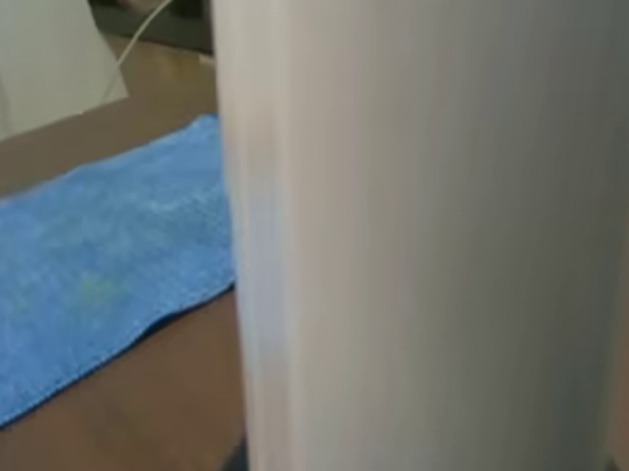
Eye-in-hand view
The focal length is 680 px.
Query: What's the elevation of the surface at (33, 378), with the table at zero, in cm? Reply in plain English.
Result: Its height is 0.0cm.
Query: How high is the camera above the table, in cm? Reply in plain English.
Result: The camera is at 22.3cm.
